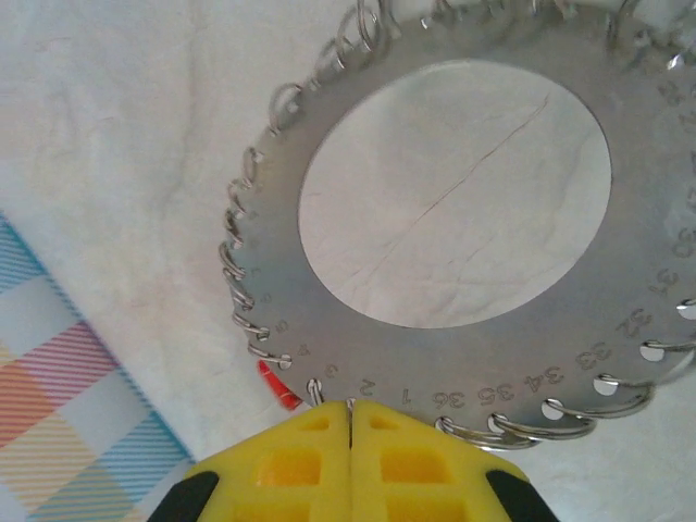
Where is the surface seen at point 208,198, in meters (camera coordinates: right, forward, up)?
(-0.089, 0.280, 0.042)

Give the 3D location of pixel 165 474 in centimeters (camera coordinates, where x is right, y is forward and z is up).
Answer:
(-26.5, 63.3, -31.7)

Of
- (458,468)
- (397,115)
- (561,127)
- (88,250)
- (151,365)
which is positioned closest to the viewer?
(458,468)

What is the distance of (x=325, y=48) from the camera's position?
182 mm

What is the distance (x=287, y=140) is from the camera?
0.218m

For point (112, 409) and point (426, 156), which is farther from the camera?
point (112, 409)

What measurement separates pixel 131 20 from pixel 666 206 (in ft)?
0.900

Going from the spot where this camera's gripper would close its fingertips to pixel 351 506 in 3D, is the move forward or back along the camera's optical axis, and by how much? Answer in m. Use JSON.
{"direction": "back", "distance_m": 0.038}

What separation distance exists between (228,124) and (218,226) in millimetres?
77

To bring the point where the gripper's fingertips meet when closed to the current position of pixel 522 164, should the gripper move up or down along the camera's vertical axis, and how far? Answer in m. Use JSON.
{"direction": "up", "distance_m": 0.072}

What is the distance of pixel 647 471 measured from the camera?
19.4 centimetres

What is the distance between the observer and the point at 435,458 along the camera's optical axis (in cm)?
6.9

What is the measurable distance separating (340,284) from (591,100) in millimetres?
153

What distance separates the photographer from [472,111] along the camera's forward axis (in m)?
0.161

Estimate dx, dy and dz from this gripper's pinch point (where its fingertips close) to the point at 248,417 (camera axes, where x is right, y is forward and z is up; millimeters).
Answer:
(-93, 320, -115)

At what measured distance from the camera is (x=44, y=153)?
387 mm

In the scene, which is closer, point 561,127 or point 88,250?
point 561,127

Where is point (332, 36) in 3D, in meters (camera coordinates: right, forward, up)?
(-0.004, 0.178, 0.095)

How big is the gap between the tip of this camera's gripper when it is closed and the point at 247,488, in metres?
0.037

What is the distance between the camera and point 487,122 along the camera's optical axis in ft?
0.526

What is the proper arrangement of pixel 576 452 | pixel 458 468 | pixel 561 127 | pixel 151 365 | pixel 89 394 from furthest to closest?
1. pixel 89 394
2. pixel 151 365
3. pixel 576 452
4. pixel 561 127
5. pixel 458 468

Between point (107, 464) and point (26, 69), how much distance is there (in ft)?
1.685

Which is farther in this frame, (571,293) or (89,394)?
(89,394)

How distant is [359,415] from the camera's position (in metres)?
0.081

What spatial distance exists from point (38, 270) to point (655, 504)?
0.733 m

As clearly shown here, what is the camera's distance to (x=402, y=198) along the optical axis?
0.197m

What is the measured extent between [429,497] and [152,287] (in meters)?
0.384
